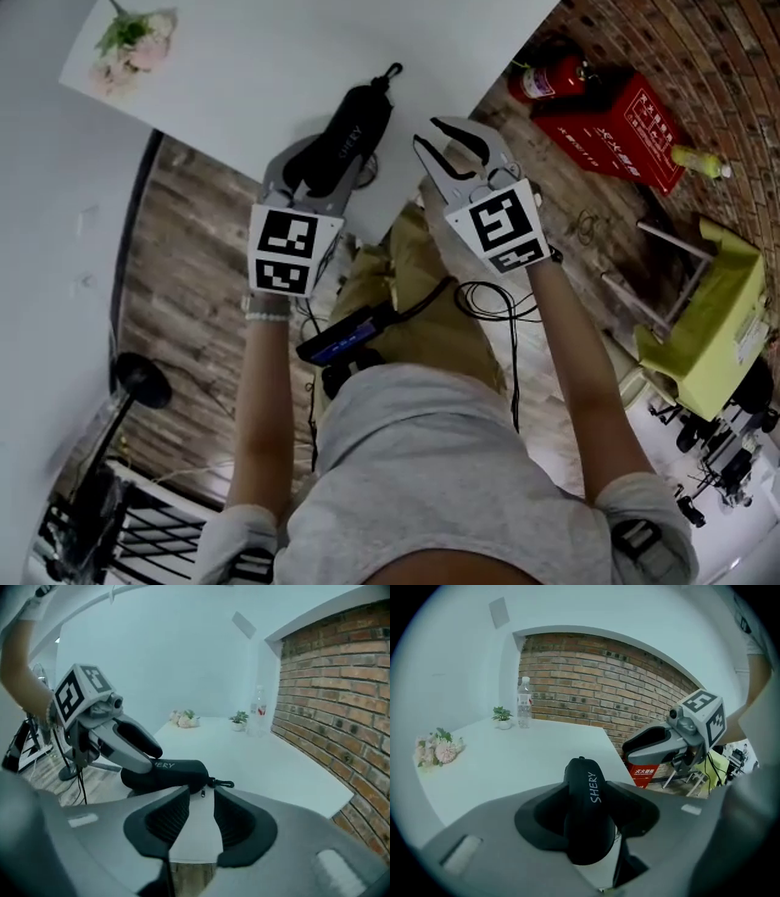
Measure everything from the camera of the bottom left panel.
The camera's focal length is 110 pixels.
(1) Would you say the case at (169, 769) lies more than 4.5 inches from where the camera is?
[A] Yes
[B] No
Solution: [A] Yes
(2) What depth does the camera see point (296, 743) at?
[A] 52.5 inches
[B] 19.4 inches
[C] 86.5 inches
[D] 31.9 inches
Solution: [B] 19.4 inches
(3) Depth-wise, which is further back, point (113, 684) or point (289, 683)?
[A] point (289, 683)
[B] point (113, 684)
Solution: [B] point (113, 684)
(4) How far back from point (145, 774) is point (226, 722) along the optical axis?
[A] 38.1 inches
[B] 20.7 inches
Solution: [B] 20.7 inches
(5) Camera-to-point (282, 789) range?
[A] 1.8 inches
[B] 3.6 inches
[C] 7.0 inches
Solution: [C] 7.0 inches
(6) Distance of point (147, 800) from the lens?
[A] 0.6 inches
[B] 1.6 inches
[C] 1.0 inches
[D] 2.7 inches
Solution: [D] 2.7 inches
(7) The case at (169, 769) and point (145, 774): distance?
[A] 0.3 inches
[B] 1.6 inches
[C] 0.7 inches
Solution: [B] 1.6 inches
